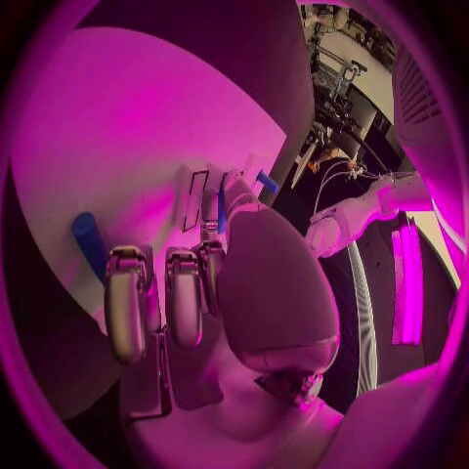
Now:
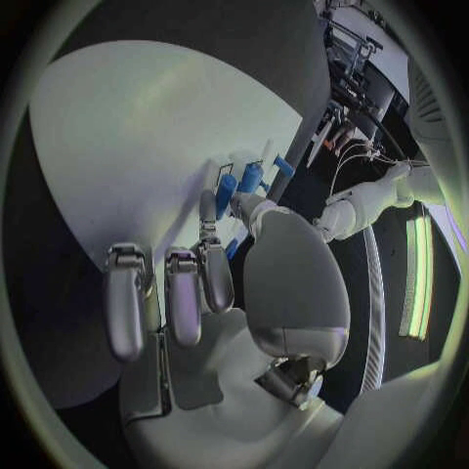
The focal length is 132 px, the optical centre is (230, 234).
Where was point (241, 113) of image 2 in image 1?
[220, 119]
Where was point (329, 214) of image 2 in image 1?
[314, 232]
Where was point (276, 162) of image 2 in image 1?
[259, 178]
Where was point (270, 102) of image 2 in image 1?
[252, 111]
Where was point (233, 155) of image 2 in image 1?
[210, 163]
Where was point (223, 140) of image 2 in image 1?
[199, 145]
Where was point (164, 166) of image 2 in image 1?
[131, 165]
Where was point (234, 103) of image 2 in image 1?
[213, 106]
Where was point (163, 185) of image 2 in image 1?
[130, 186]
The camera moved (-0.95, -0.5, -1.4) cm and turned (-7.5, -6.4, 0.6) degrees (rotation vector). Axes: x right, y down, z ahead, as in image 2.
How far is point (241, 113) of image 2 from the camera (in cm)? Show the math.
In image 1: (220, 119)
Lens distortion: too large to triangulate
Depth: about 10.5 cm
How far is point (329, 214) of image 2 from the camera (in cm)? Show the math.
In image 1: (314, 232)
Lens distortion: too large to triangulate
Depth: about 32.8 cm
